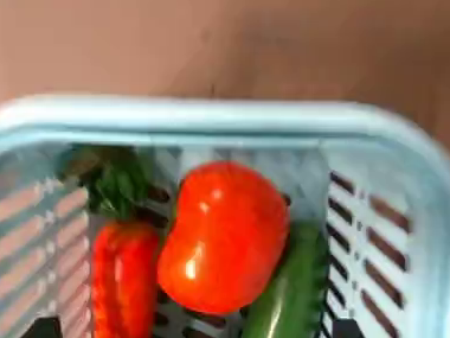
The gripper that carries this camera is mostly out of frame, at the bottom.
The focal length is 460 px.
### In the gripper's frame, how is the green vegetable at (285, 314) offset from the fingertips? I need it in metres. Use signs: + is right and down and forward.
[0.05, 0.05, 0.12]

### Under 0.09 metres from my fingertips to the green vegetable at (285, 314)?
no

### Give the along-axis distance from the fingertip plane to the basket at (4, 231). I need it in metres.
0.04

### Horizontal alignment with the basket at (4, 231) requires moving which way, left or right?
left

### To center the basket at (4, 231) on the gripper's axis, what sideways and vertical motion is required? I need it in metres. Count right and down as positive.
[-0.09, -0.02]

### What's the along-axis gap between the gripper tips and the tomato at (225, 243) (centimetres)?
8

